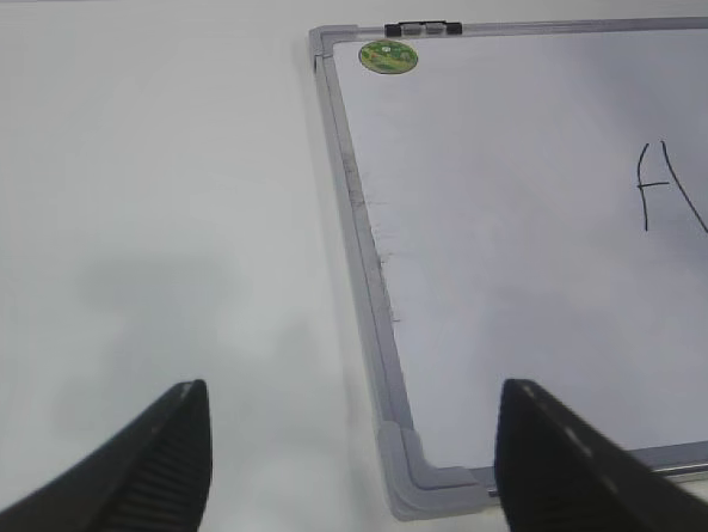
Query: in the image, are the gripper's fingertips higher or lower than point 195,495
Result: Higher
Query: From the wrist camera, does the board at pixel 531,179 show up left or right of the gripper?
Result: Right
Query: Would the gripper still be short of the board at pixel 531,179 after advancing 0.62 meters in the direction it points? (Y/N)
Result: N
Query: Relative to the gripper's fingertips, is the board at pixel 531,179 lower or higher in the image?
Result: Higher
